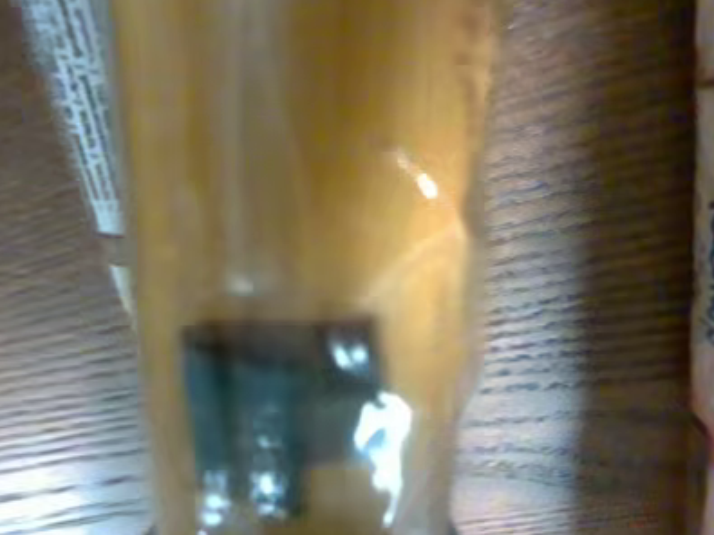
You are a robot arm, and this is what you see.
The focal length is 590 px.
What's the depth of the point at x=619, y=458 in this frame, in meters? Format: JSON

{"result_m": 0.112}

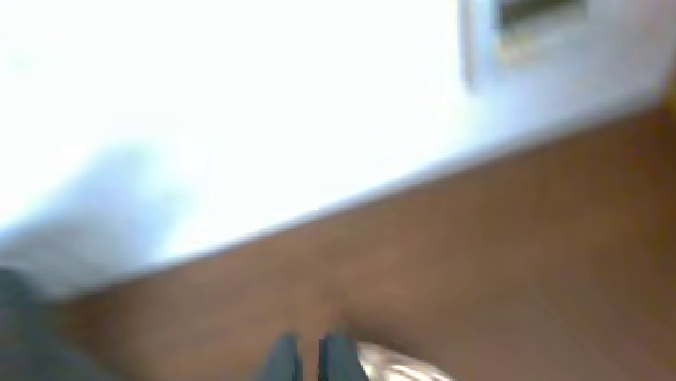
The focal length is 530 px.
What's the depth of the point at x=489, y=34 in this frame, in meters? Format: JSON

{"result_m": 0.474}

